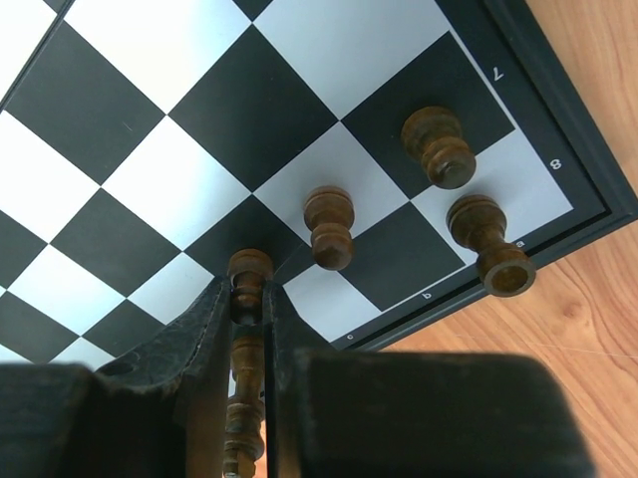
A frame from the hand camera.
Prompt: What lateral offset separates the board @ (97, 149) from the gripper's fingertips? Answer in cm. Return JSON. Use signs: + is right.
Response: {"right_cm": -4.7}

